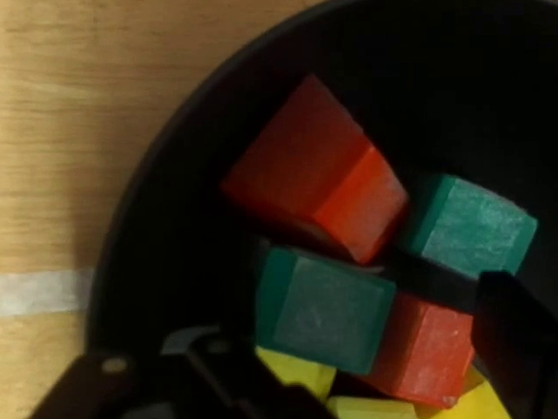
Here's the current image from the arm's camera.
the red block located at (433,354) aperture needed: 26 millimeters
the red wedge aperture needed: 31 millimeters
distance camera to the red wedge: 163 millimeters
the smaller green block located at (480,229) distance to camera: 175 millimeters
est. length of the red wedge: 44 millimeters
